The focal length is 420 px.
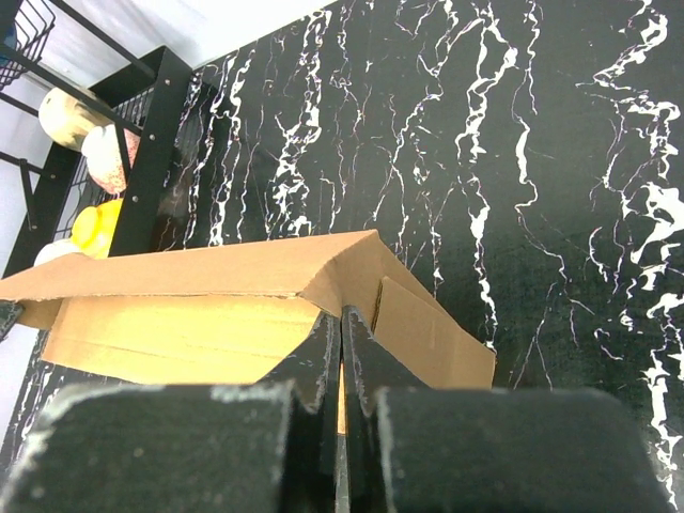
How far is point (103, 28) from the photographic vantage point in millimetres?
648

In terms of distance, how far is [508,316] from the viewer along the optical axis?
30.8cm

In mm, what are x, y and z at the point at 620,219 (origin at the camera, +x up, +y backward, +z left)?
(29, -288, -191)

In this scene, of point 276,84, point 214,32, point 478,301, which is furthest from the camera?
point 214,32

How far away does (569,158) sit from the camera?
32.0 cm

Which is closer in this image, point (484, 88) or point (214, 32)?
point (484, 88)

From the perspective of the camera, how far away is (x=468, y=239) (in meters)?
0.343

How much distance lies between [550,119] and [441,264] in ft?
0.484

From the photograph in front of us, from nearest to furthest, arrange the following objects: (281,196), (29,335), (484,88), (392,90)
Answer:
(484,88) < (392,90) < (281,196) < (29,335)

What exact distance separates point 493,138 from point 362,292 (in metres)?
0.264

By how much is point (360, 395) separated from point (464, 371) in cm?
18.7

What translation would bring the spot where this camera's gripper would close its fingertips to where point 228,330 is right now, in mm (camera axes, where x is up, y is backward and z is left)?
(-19, -80, 63)

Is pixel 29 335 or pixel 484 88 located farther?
pixel 29 335

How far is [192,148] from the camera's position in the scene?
0.610 meters

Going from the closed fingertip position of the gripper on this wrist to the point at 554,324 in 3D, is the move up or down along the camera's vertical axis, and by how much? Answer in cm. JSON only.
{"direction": "down", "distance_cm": 2.5}

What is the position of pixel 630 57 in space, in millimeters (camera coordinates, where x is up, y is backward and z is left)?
(158, -320, -219)

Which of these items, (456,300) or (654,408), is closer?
(654,408)

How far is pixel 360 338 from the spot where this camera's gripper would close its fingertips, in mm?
40

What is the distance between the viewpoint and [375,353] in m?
0.099

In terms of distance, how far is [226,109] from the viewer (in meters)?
0.595

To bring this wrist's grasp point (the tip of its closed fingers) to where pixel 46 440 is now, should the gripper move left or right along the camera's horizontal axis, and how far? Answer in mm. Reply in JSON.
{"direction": "left", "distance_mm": 21}

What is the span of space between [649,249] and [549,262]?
6.1cm

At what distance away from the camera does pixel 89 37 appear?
67.2cm

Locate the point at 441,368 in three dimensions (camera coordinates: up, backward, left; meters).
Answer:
(-0.055, -0.214, -0.049)

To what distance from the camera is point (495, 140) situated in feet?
1.176

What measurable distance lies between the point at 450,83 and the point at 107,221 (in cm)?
44.7

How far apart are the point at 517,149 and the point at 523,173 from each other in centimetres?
2.4
